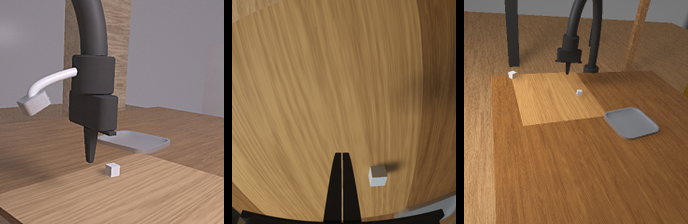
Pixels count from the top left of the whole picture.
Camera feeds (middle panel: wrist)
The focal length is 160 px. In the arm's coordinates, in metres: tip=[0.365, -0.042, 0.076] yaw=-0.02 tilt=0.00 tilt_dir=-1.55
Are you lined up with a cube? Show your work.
Cube: at (377, 176)
Spot straight below the gripper: (341, 119)
Error right in the picture ≈ 0.050 m
Error up in the picture ≈ -0.083 m
Picture right, in the arm's axes = (cos(yaw), sin(yaw)) = (cos(-0.02), sin(-0.02)) = (1.000, -0.020)
Picture up, in the arm's axes = (-sin(yaw), cos(yaw)) = (0.020, 1.000)
Move = error right × picture right + error up × picture up = 0.050 × (1.000, -0.020) + (-0.083) × (0.020, 1.000) = (0.048, -0.084) m
Goal = tip + move = (0.365, -0.042) + (0.048, -0.084) = (0.413, -0.126) m
Distance to move = √(0.048² + (-0.084)²) = 0.097 m
Lined up (within 0.02 m)? 0.097 ≥ 0.02, so no
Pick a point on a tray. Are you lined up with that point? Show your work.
Tray: at (445, 205)
Spot straight below the gripper: (341, 119)
Error right in the picture ≈ 0.279 m
Error up in the picture ≈ -0.280 m
Picture right, in the arm's axes = (cos(yaw), sin(yaw)) = (cos(-0.02), sin(-0.02)) = (1.000, -0.020)
Picture up, in the arm's axes = (-sin(yaw), cos(yaw)) = (0.020, 1.000)
Move = error right × picture right + error up × picture up = 0.279 × (1.000, -0.020) + (-0.280) × (0.020, 1.000) = (0.273, -0.286) m
Goal = tip + move = (0.365, -0.042) + (0.273, -0.286) = (0.638, -0.328) m
Distance to move = √(0.273² + (-0.286)²) = 0.395 m
Lined up (within 0.02 m)? 0.395 ≥ 0.02, so no
